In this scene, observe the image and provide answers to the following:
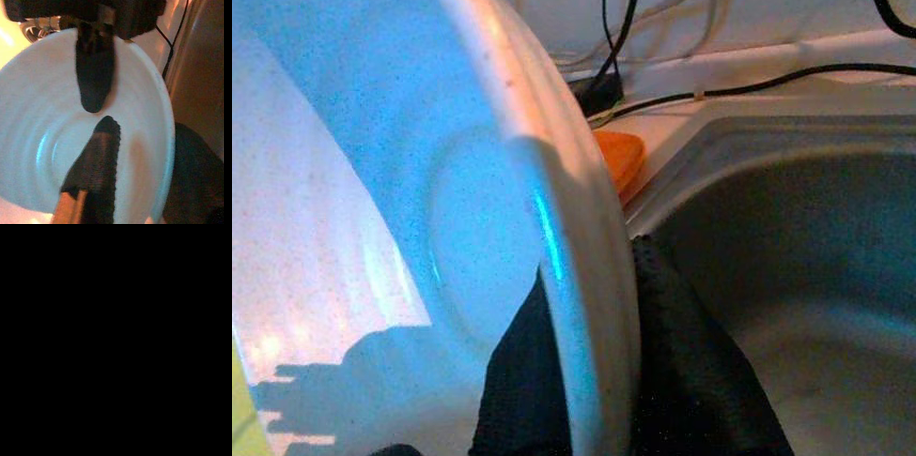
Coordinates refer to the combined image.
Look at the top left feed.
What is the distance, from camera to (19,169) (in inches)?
6.35

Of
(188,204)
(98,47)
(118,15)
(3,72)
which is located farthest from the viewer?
(3,72)

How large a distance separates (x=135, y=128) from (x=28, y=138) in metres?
0.098

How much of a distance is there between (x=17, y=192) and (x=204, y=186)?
5.80 inches

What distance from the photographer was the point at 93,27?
12.2cm

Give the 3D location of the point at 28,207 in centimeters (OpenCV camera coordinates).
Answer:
(-6.4, 7.3, 14.9)

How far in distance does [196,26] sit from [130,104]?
0.421m

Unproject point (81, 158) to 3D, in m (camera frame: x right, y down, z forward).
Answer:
(-0.011, 0.017, 0.071)

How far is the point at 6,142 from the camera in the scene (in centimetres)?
16.3

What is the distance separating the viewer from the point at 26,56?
0.481 feet

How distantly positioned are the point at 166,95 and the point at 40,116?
0.125m

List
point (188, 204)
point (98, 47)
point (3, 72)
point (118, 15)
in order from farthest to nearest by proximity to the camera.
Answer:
point (3, 72)
point (98, 47)
point (118, 15)
point (188, 204)

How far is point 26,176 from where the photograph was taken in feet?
0.525

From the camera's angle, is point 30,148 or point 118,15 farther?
point 30,148

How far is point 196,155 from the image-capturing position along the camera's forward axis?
6.5cm

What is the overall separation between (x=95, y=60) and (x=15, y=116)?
8.8 cm

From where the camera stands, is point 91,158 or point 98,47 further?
point 98,47

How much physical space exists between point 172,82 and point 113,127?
41.3 cm

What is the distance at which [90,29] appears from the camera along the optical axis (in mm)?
124

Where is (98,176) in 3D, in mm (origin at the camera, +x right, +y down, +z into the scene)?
(-4, 21, 63)

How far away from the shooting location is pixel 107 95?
144mm

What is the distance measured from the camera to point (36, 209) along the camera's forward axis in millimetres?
148
